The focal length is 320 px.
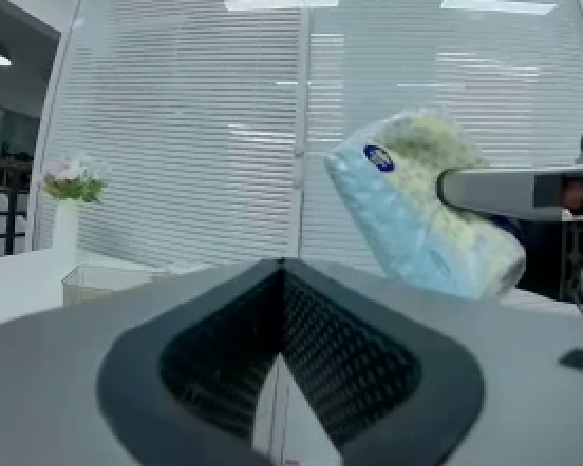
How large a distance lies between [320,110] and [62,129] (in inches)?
43.76

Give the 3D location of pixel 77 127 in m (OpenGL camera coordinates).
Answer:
(-0.915, 0.385, -1.147)

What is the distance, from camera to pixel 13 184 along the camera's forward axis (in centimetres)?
237.7

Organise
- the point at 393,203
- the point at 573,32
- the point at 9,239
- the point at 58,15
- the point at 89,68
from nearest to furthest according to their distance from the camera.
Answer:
the point at 393,203, the point at 573,32, the point at 89,68, the point at 58,15, the point at 9,239

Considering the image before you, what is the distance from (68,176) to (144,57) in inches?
23.93

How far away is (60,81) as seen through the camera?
3.716 ft

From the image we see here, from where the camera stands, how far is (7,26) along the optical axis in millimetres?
1957

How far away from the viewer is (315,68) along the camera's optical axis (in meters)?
0.980

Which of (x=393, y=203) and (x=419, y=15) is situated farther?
(x=419, y=15)

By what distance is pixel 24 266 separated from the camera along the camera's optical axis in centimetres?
81.8

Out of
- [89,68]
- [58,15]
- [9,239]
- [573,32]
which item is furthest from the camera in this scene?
[9,239]

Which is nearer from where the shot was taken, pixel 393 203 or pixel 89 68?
pixel 393 203

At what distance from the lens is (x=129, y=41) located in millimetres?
1075

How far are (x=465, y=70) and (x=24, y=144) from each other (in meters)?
5.108

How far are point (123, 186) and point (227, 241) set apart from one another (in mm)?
463

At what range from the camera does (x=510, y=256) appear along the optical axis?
17.3cm

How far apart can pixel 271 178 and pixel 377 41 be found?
0.605 meters

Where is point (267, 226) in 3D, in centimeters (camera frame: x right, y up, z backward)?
(-7.9, 1.9, -107.4)

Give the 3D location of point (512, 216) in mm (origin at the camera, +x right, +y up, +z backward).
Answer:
(132, 2, -178)

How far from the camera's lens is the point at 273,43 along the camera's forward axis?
99.4 centimetres

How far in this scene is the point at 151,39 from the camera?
3.482ft

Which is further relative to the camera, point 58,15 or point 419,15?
point 58,15

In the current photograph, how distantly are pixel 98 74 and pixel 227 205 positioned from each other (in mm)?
819
